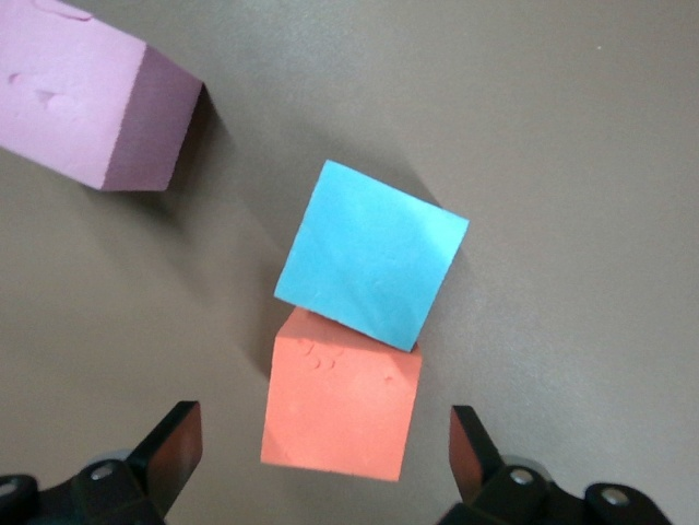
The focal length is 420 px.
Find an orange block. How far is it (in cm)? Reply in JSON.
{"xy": [343, 388], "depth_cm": 17.8}
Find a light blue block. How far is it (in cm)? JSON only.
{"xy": [372, 254], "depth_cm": 16.8}
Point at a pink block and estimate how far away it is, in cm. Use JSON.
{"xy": [95, 106], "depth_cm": 16.2}
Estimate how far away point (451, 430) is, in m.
0.15
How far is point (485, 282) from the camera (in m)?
0.23
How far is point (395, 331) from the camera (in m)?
0.17
